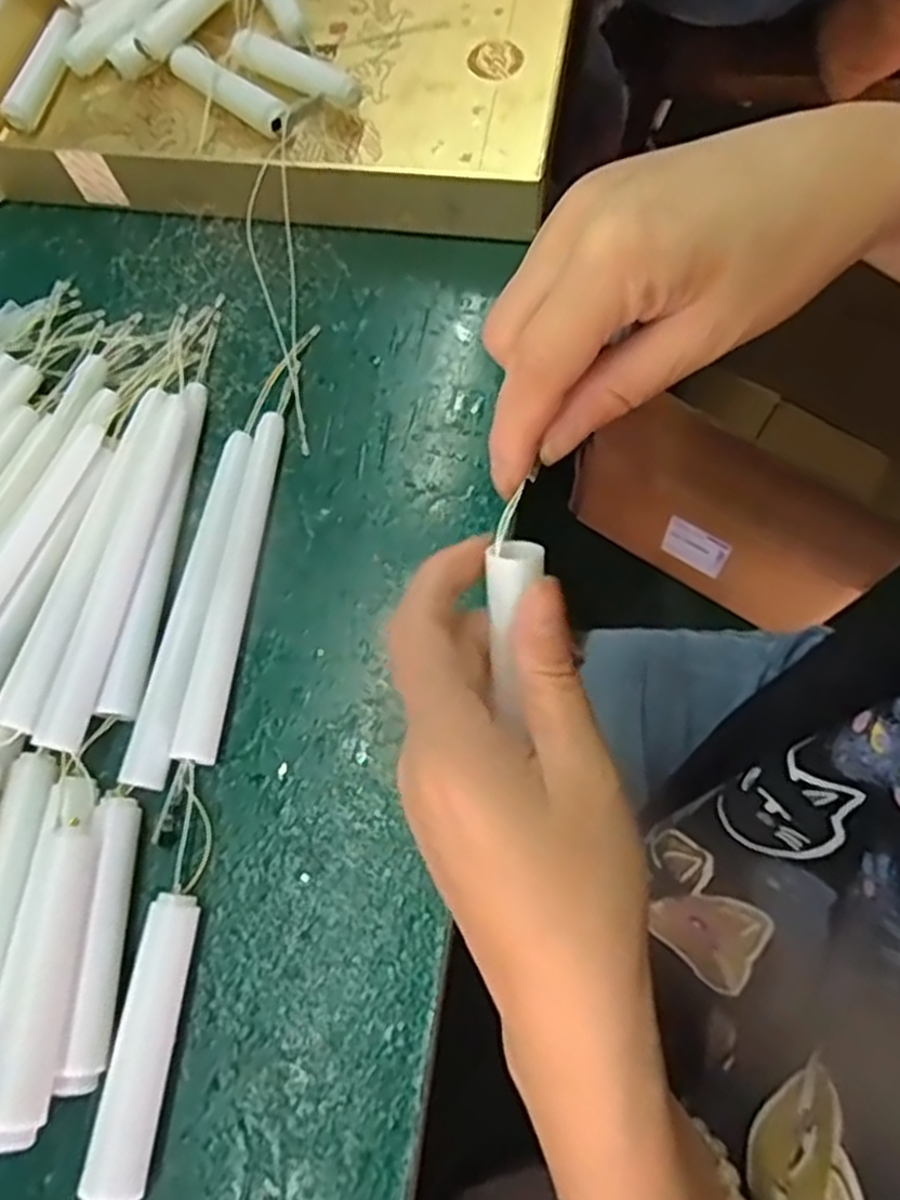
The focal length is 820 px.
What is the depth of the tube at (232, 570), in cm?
34.2
